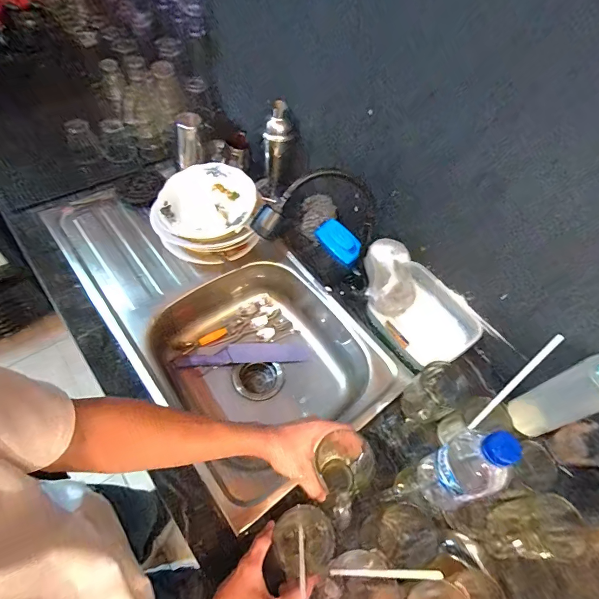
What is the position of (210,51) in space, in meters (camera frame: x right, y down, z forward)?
(-0.234, -0.652, 0.985)

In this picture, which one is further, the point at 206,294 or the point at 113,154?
the point at 113,154

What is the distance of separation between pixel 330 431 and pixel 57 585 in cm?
31.8

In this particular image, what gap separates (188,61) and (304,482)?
3.415 feet

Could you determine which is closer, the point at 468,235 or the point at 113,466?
the point at 113,466

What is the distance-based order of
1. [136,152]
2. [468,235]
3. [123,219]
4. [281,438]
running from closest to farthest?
[281,438] < [468,235] < [123,219] < [136,152]

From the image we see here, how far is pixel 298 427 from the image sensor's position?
51.6 centimetres

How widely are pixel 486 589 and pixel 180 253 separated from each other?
2.351 ft

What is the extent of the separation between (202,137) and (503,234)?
760 millimetres

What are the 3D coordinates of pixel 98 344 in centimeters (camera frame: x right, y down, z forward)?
(-35.8, 8.0, 66.7)

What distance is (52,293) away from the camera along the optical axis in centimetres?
71.0

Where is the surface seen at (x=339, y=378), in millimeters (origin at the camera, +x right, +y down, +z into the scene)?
(86, 171, 808)

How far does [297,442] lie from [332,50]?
687 millimetres

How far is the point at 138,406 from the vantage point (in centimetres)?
42.7

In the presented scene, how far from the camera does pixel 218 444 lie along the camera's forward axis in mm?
469

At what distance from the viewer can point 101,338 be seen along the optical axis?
2.202 feet

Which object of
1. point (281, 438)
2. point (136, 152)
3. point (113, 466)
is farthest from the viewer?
point (136, 152)

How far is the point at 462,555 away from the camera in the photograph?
519 mm

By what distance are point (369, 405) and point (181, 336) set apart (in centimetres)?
41.1

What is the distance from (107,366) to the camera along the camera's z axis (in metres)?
0.658

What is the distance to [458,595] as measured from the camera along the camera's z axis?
19.17 inches

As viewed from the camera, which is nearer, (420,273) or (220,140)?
(420,273)

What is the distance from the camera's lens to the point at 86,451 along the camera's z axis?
0.374m
